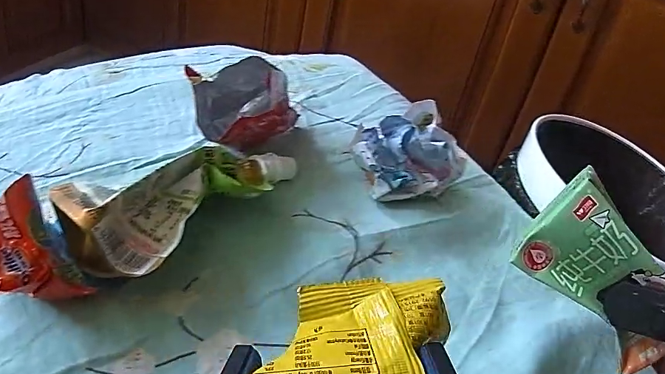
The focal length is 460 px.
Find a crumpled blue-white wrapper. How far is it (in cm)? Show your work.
Location: (408, 161)
Endpoints: (390, 114), (429, 197)
Apparent size = sqrt((429 - 390)^2 + (197 - 114)^2) = 92 px
Physical size: about 5.6 cm
Distance from the camera = focal length * physical size / apparent size = 460 * 5.6 / 92 = 28.0 cm
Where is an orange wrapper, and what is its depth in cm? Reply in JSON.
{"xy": [17, 257], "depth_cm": 16.2}
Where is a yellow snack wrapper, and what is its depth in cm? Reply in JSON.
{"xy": [357, 368], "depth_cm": 10.9}
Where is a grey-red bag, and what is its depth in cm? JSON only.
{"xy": [246, 102], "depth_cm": 25.6}
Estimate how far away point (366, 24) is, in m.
0.78
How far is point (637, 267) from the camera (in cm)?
15.0
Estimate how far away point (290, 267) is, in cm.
23.2
